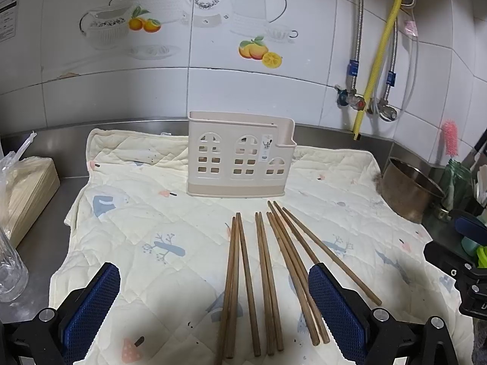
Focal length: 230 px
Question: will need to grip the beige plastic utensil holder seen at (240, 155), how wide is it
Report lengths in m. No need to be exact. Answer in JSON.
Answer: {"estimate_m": 0.19}

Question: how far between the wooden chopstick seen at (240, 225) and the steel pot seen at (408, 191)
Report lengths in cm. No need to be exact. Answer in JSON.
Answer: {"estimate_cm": 39}

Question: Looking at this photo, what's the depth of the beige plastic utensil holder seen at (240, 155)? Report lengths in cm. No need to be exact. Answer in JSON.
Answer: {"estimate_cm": 39}

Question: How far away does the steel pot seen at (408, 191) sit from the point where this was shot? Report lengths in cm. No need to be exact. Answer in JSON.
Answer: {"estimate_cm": 38}

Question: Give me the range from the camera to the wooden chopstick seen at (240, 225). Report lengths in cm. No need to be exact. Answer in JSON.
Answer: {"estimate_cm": 37}

